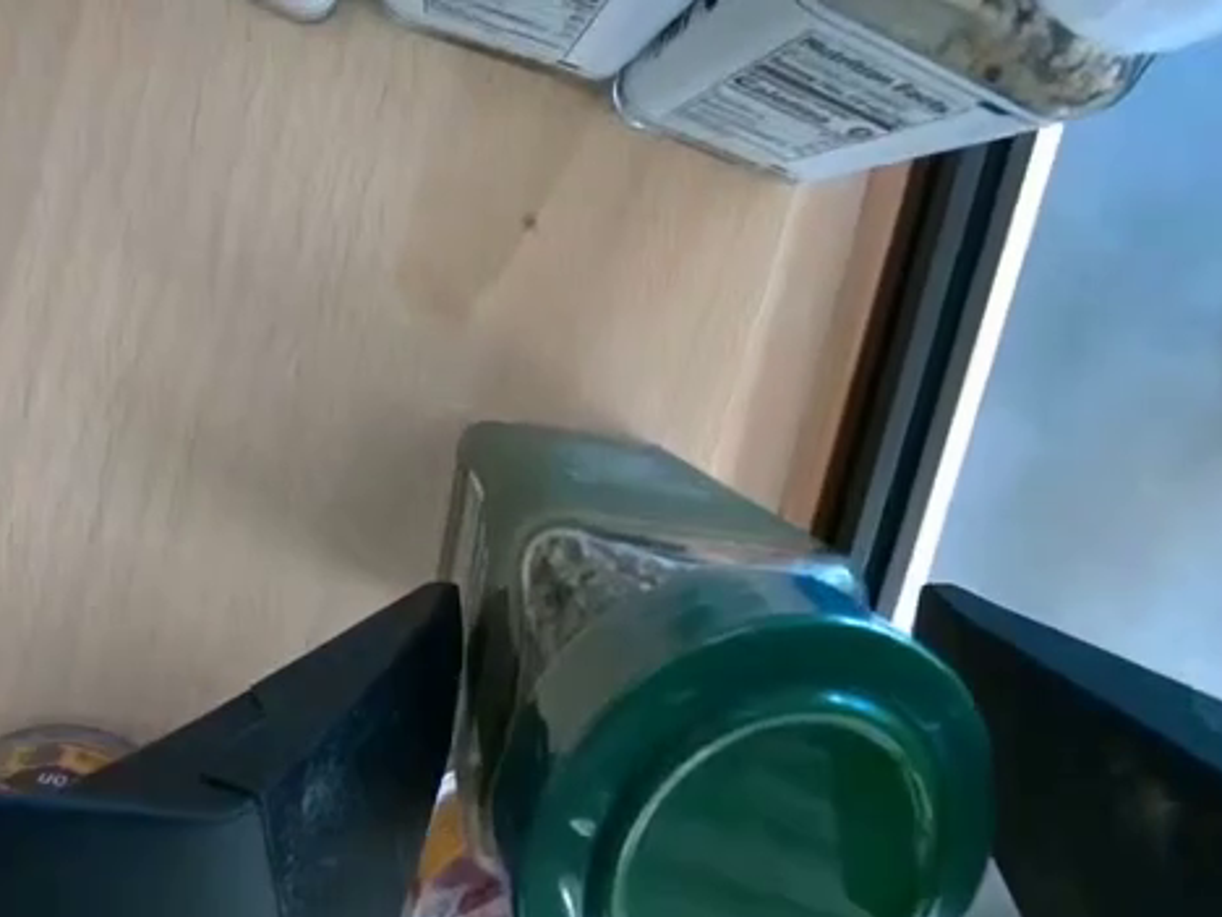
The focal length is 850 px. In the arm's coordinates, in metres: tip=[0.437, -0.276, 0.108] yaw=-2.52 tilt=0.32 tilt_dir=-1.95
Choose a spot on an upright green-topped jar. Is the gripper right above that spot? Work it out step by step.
Upright green-topped jar: pixel (729, 782)
Going straight down, the gripper lands at: (695, 617)
Offset right in the picture ≈ -0.012 m (measured in the arm's xy plane; from this camera angle, the point appears right of the landing spot)
Offset up in the picture ≈ 0.002 m
Picture right, in the arm's axes = (cos(yaw), sin(yaw)) = (cos(-2.52), sin(-2.52)) = (-0.813, -0.582)
Picture up, in the arm's axes = (-sin(yaw), cos(yaw)) = (0.582, -0.813)
Move = offset right * picture right + offset up * picture up = -0.012 * (-0.813, -0.582) + 0.002 * (0.582, -0.813) = (0.011, 0.005) m
Target = tip + move = (0.437, -0.276) + (0.011, 0.005) = (0.448, -0.271) m
Length of the move = sqrt(0.011^2 + 0.005^2) = 0.012 m
Lined up (within 0.02 m)? 0.012 < 0.02, so yes
